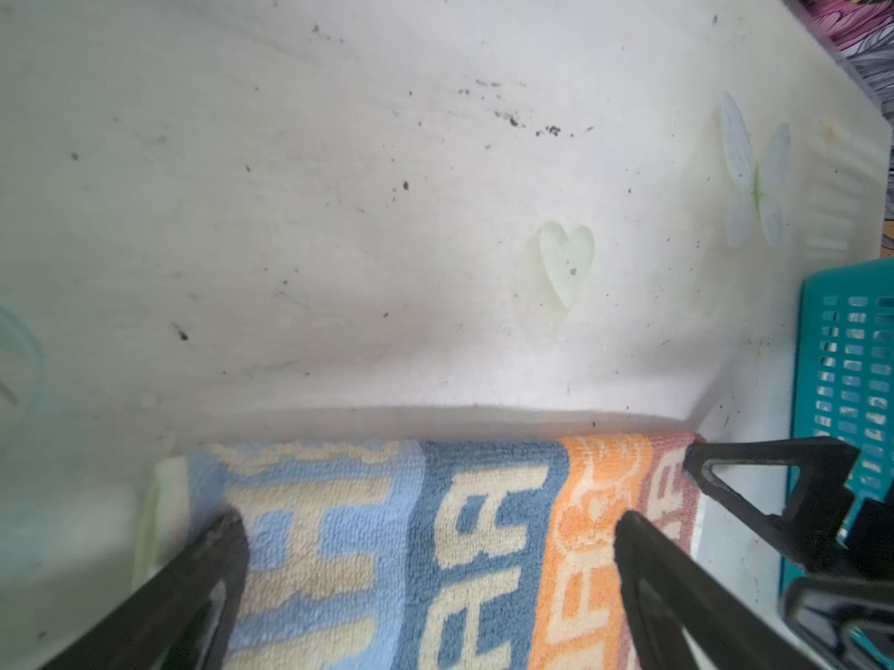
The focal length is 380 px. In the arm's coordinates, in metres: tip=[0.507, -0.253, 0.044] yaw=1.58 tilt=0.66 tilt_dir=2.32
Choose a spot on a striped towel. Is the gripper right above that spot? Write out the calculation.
Striped towel: pixel (432, 554)
Spot straight below the gripper: (396, 505)
Gap right in the image ≈ 0.014 m
Gap up in the image ≈ -0.019 m
Image right, in the arm's axes = (cos(yaw), sin(yaw)) = (cos(1.58), sin(1.58)) = (-0.009, 1.000)
Image up, in the arm's axes = (-sin(yaw), cos(yaw)) = (-1.000, -0.009)
Move = gap right * image right + gap up * image up = 0.014 * (-0.009, 1.000) + (-0.019) * (-1.000, -0.009) = (0.019, 0.014) m
New position = tip + move = (0.507, -0.253) + (0.019, 0.014) = (0.526, -0.239) m
Distance to move = sqrt(0.019^2 + 0.014^2) = 0.024 m
Lined up (within 0.02 m)? 0.024 >= 0.02, so no
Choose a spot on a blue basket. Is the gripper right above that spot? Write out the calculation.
Blue basket: pixel (876, 396)
Spot straight below the gripper: (396, 505)
Gap right in the image ≈ 0.344 m
Gap up in the image ≈ -0.003 m
Image right, in the arm's axes = (cos(yaw), sin(yaw)) = (cos(1.58), sin(1.58)) = (-0.009, 1.000)
Image up, in the arm's axes = (-sin(yaw), cos(yaw)) = (-1.000, -0.009)
Move = gap right * image right + gap up * image up = 0.344 * (-0.009, 1.000) + (-0.003) * (-1.000, -0.009) = (0.000, 0.344) m
New position = tip + move = (0.507, -0.253) + (0.000, 0.344) = (0.507, 0.091) m
Distance to move = sqrt(0.000^2 + 0.344^2) = 0.344 m
Lined up (within 0.02 m)? 0.344 >= 0.02, so no
